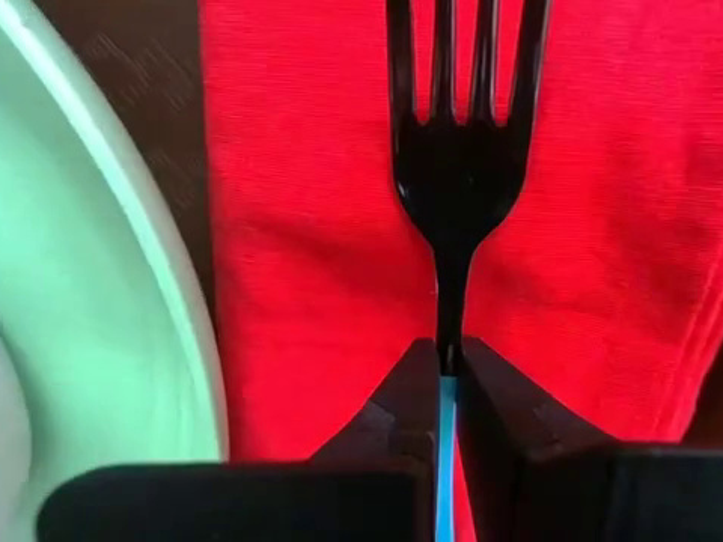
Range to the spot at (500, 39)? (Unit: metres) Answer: 0.087 metres
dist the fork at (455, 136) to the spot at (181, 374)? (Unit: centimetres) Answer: 9.2 centimetres
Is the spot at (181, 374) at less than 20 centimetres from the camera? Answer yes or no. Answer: Yes
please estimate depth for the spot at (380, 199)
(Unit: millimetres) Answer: 104 millimetres
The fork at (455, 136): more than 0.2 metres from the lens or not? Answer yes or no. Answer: No
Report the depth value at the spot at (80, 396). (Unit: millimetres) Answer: 141 millimetres
